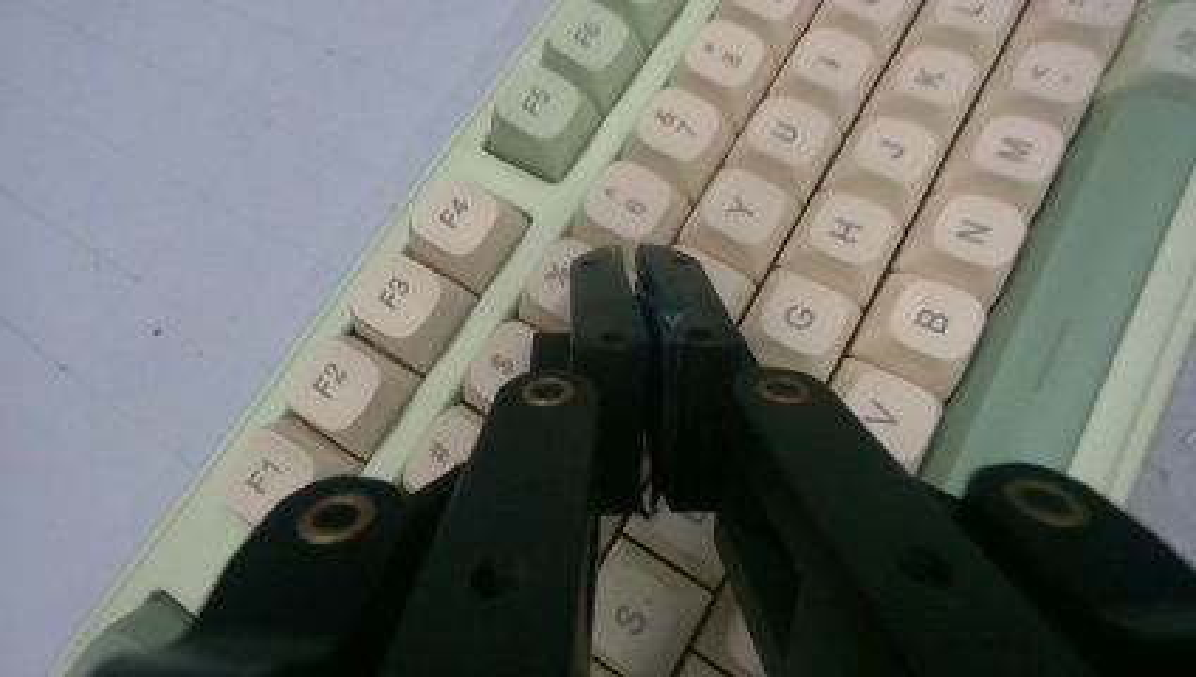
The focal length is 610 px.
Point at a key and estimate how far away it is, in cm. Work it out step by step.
Location: (351, 387)
Edge pixels: (299, 357), (392, 419)
Size in pixels = √((392 − 299)² + (419 − 357)²) = 112 px
Actual size ≈ 2.0 cm
Depth = focal length × actual size / size in pixels = 610 × 2.0 / 112 = 10.9 cm
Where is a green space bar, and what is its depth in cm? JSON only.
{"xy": [1019, 407], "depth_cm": 9.6}
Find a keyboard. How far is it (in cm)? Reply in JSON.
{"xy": [912, 162], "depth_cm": 11.2}
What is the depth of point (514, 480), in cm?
6.2
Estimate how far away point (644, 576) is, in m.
0.095
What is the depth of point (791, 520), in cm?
6.1
